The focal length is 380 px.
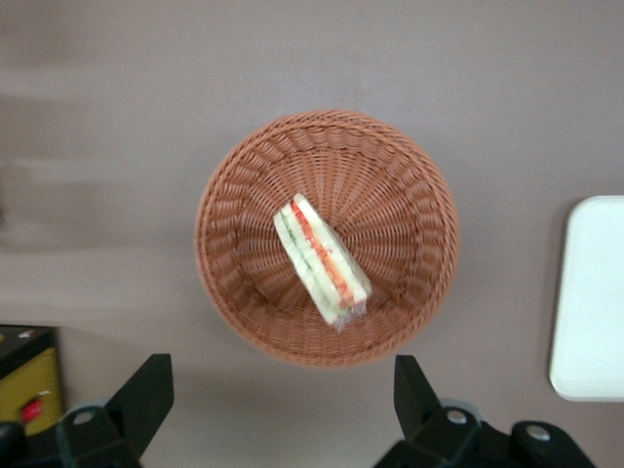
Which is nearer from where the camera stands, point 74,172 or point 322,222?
point 322,222

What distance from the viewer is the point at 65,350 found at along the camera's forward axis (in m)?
0.520

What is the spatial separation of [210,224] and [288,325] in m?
0.159

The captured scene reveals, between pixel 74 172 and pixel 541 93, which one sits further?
pixel 74 172

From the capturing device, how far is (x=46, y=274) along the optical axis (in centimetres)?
49.9

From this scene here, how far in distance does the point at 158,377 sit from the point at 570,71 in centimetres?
51.2

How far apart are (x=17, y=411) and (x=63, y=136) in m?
0.336

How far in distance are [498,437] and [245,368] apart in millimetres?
453

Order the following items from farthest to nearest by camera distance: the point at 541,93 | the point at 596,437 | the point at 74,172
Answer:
the point at 596,437 → the point at 74,172 → the point at 541,93

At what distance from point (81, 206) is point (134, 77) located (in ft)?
0.572

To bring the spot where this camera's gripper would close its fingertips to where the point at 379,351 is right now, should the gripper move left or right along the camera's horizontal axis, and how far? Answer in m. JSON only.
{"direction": "right", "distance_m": 0.089}

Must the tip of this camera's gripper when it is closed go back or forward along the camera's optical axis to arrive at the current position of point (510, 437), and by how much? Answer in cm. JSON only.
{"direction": "back", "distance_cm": 6.3}

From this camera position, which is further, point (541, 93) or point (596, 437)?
point (596, 437)

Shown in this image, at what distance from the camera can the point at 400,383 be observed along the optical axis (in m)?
0.136

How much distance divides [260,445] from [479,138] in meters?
0.502

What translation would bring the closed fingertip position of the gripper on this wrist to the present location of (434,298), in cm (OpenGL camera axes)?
(14.8, -1.5, -26.4)

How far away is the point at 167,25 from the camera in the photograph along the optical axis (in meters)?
0.433

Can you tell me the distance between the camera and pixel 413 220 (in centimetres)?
45.3

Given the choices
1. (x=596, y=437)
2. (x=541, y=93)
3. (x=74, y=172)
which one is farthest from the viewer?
(x=596, y=437)

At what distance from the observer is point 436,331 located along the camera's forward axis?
0.493 m

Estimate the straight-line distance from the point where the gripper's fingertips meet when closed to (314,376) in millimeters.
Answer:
375

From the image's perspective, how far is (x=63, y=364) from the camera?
52.4 cm

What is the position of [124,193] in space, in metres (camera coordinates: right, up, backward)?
(-0.239, 0.057, -0.473)

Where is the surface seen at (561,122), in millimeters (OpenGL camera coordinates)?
(287, 136, -437)

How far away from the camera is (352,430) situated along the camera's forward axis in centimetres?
52.7

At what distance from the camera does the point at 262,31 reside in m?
0.430

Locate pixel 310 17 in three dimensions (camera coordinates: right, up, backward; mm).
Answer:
(-5, 251, -425)
